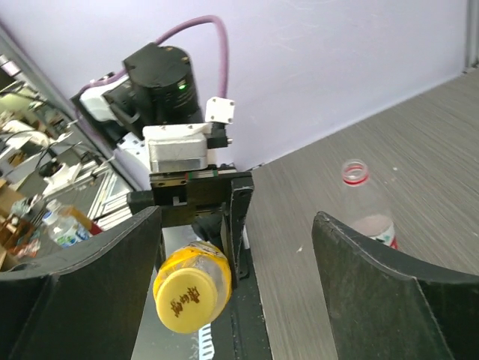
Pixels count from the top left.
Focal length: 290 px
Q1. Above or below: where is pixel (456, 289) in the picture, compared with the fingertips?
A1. In the picture, pixel (456, 289) is below the fingertips.

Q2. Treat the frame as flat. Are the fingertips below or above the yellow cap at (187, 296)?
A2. In the frame, the fingertips are above the yellow cap at (187, 296).

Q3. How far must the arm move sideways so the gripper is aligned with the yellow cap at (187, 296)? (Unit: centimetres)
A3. Roughly 2.4cm to the left for the yellow cap at (187, 296).

